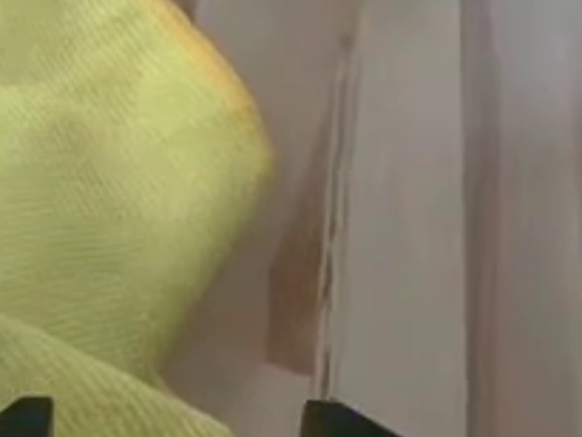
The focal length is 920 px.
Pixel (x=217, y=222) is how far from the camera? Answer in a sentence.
The depth of pixel (x=217, y=222) is 0.198 meters.
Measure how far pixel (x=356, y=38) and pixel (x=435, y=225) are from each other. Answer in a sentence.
As the crow flies, pixel (x=356, y=38) to pixel (x=435, y=225) is 0.063 meters.
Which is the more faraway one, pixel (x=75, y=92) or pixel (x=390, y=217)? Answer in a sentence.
When pixel (x=75, y=92) and pixel (x=390, y=217) are compared by camera distance, the farther is pixel (x=390, y=217).
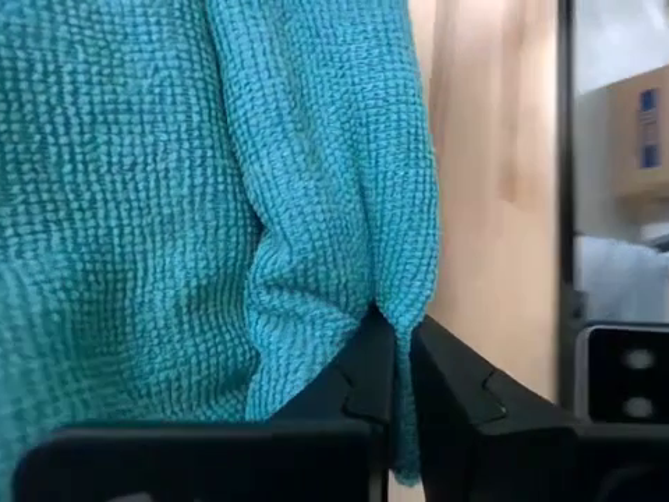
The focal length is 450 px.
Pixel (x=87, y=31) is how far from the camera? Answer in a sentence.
The depth of pixel (x=87, y=31) is 0.091 meters.
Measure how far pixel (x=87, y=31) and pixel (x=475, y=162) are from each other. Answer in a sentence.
As the crow flies, pixel (x=87, y=31) to pixel (x=475, y=162) is 0.109 meters.
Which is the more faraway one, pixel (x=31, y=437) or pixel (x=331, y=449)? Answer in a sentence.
When pixel (x=31, y=437) and pixel (x=331, y=449) are compared by camera distance, the farther is pixel (x=31, y=437).
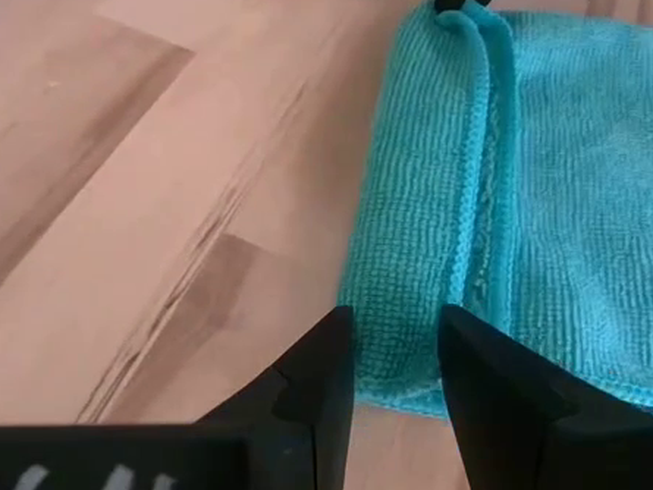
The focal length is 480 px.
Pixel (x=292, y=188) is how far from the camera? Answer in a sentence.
The depth of pixel (x=292, y=188) is 0.144 meters.
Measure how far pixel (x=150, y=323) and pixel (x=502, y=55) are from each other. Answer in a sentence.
As the crow flies, pixel (x=150, y=323) to pixel (x=502, y=55) is 0.135 meters.
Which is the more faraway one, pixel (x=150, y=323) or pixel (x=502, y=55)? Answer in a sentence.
When pixel (x=150, y=323) and pixel (x=502, y=55) are compared by camera distance, the farther is pixel (x=502, y=55).
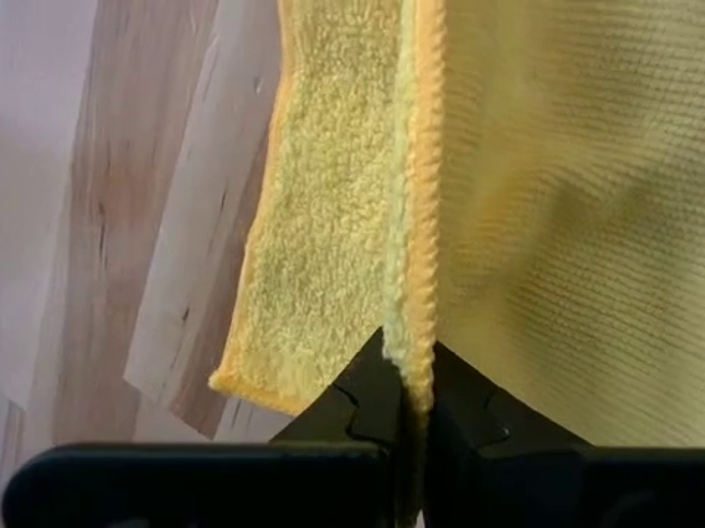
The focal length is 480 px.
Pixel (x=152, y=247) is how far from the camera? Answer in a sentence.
The depth of pixel (x=152, y=247) is 0.163 meters.
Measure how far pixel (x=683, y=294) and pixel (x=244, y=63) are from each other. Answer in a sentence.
As the crow flies, pixel (x=683, y=294) to pixel (x=244, y=63) is 0.127 meters.
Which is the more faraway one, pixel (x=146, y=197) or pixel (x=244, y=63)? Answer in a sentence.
When pixel (x=146, y=197) and pixel (x=244, y=63) are compared by camera distance, the farther is pixel (x=146, y=197).
